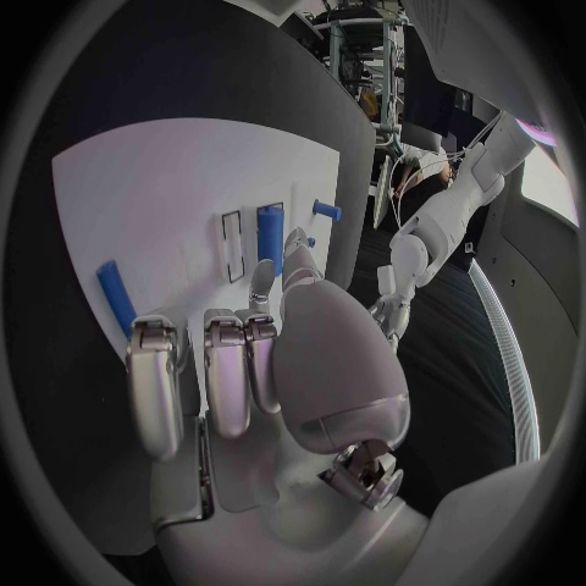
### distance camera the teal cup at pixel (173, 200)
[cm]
Not in view.

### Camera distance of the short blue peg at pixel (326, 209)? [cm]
23.5 centimeters.

